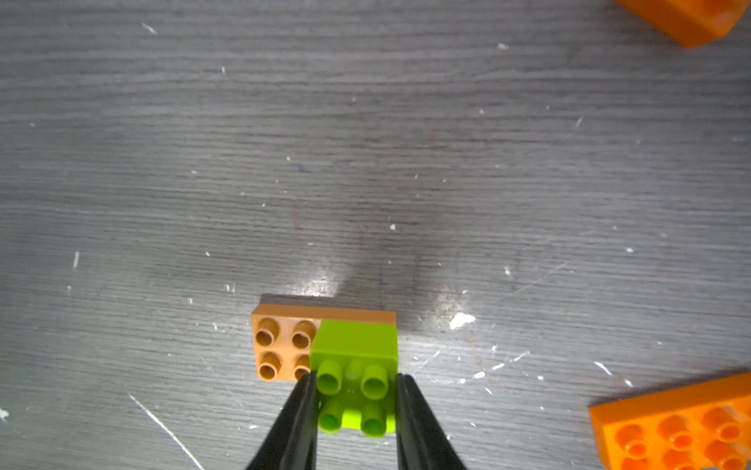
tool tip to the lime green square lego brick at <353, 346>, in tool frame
Left: 0.2 in, up: 0.4 in, forward: 0.3 in
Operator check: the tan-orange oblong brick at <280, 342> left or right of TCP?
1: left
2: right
1
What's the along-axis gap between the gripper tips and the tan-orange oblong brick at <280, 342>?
0.8 in
